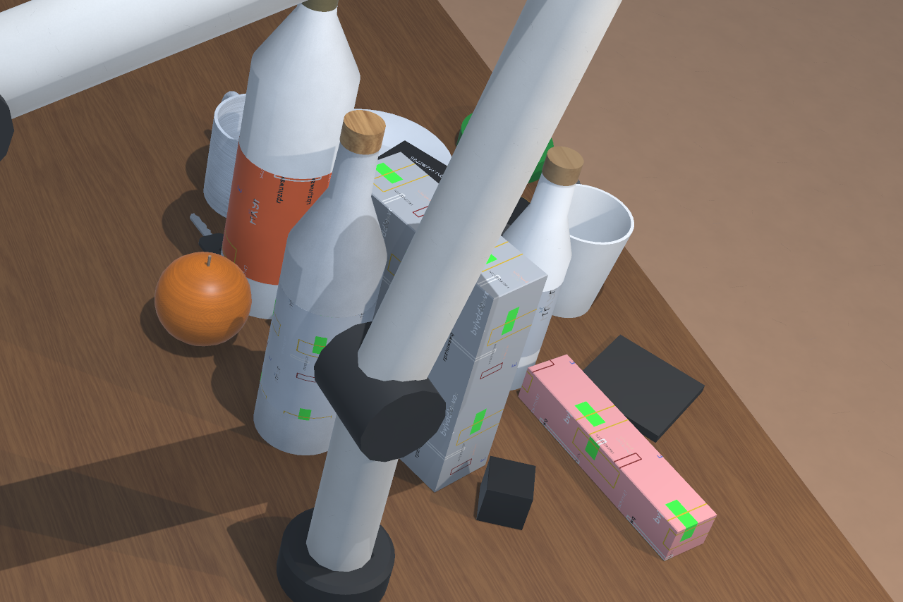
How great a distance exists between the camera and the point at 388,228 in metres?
1.216

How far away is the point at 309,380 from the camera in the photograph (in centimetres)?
123.2

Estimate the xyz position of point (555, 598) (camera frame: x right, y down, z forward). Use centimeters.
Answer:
(8.0, 22.8, 123.0)

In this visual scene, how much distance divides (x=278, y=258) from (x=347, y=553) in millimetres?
309

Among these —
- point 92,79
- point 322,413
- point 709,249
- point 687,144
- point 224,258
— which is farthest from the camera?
point 687,144

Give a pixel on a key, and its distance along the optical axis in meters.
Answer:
(208, 237), 1.460 meters

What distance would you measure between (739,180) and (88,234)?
186.9 centimetres

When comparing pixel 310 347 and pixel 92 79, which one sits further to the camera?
pixel 310 347

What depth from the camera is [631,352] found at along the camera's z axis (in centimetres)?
145.7

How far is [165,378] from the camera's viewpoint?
4.325 feet

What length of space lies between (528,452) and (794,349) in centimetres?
146.4

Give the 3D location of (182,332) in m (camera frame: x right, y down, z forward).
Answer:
(-0.221, 0.026, 1.319)

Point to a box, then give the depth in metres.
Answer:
[616,457], 1.308 metres

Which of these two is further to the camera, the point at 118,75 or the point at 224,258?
the point at 224,258

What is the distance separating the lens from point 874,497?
97.57 inches

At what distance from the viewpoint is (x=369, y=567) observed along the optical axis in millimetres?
1168

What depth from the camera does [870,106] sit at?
133.85 inches

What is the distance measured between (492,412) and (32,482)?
357 millimetres

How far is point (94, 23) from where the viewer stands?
77.8 cm
